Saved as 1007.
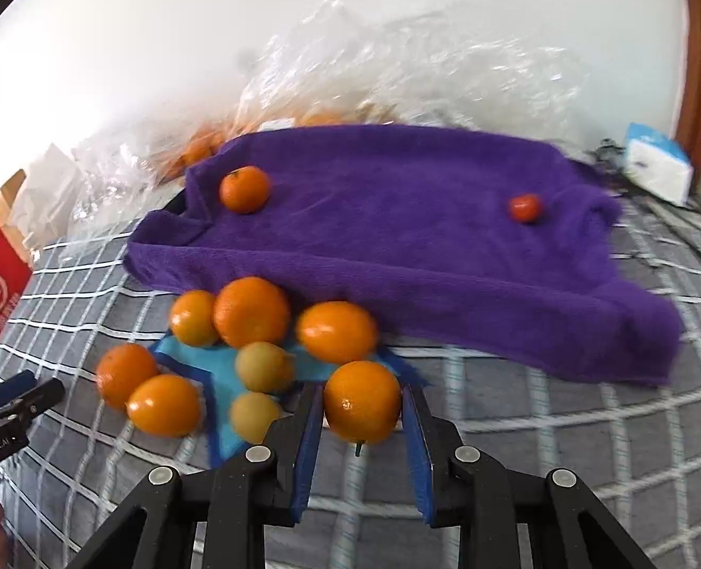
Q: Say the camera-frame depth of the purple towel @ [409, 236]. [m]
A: 0.213 m
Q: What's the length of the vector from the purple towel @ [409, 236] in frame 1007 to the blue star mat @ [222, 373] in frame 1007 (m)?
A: 0.144 m
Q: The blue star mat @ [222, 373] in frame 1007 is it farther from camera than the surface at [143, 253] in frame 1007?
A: No
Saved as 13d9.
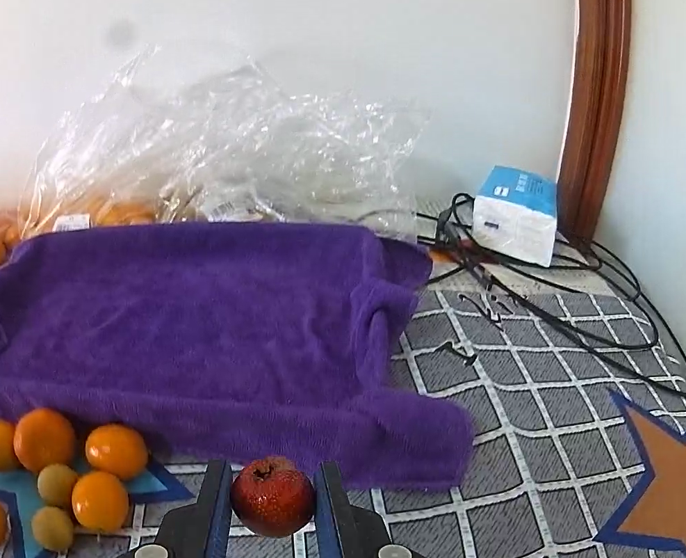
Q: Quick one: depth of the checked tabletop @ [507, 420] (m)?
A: 0.232 m
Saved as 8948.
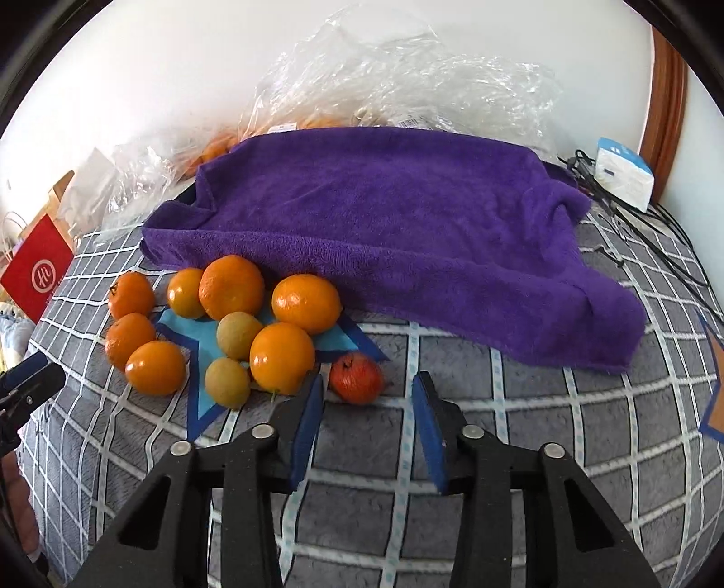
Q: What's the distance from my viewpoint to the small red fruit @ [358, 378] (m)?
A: 0.113 m
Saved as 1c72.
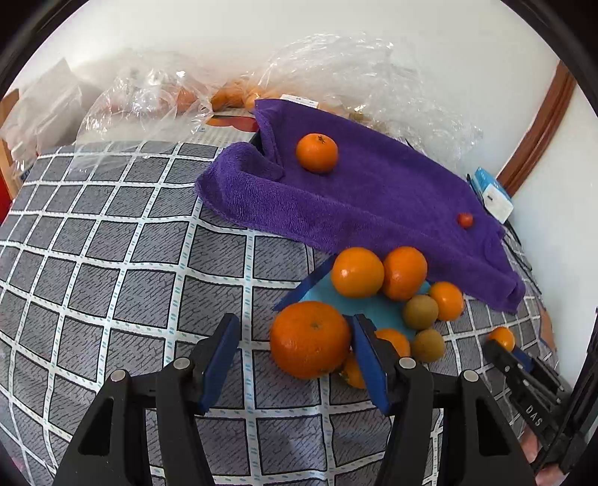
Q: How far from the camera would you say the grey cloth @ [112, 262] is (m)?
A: 0.115 m
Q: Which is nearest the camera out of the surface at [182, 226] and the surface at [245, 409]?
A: The surface at [245, 409]
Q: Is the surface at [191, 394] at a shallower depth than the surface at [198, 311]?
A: Yes
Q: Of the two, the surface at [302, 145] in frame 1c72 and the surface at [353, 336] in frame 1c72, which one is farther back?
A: The surface at [302, 145] in frame 1c72
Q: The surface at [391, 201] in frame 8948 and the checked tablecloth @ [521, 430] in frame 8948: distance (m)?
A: 0.182 m
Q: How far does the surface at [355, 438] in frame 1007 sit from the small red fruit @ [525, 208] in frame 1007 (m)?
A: 0.190 m
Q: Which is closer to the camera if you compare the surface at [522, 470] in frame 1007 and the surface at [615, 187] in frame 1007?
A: The surface at [522, 470] in frame 1007
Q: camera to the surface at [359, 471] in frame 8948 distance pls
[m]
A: 0.102 m
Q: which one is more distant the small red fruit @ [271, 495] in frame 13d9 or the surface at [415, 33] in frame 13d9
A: The surface at [415, 33] in frame 13d9
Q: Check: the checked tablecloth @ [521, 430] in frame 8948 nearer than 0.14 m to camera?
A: Yes
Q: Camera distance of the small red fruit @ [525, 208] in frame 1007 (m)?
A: 0.202 m
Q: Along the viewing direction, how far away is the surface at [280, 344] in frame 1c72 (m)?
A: 0.101 m
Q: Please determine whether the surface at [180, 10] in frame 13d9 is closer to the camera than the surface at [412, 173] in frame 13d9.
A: Yes
